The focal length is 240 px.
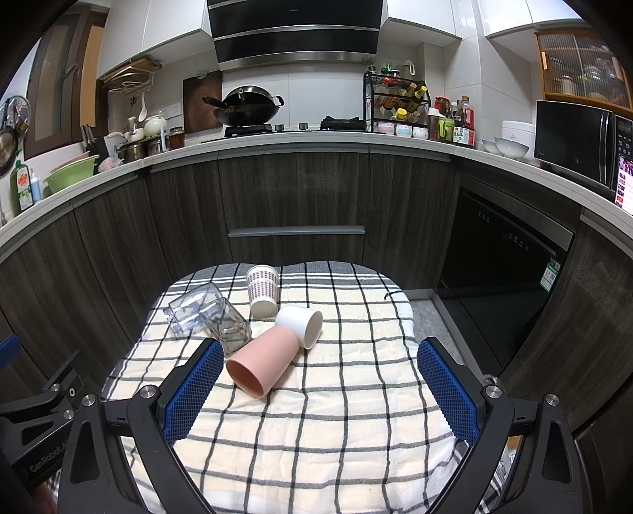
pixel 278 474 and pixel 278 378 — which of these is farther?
pixel 278 378

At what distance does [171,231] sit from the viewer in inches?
38.88

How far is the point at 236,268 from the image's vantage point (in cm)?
64.2

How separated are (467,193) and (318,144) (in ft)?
2.04

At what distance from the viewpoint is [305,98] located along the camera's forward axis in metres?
1.17

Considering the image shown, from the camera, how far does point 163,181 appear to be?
85.6cm

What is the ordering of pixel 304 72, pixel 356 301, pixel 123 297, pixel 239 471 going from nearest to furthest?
1. pixel 239 471
2. pixel 356 301
3. pixel 123 297
4. pixel 304 72

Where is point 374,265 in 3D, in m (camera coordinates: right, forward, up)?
(0.254, 1.116, 0.029)

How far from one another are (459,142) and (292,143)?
72.3 centimetres

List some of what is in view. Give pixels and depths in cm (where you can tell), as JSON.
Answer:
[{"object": "white cup", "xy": [299, 324], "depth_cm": 37.9}, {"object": "clear printed glass", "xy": [193, 306]}, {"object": "wok", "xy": [245, 104], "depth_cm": 84.1}, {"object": "grey glass", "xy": [233, 331]}, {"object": "patterned paper cup", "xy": [262, 290], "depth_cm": 46.7}, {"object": "dishwasher", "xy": [502, 276], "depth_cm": 63.9}]

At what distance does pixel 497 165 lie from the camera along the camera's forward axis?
22.31 inches

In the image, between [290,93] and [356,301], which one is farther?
[290,93]

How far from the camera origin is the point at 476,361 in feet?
2.51

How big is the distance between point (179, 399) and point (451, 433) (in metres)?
0.35

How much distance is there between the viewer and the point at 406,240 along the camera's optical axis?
104.6cm

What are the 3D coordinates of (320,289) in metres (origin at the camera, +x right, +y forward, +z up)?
(0.000, 0.559, -0.040)

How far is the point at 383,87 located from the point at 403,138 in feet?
1.68

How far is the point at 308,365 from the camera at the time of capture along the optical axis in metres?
0.38
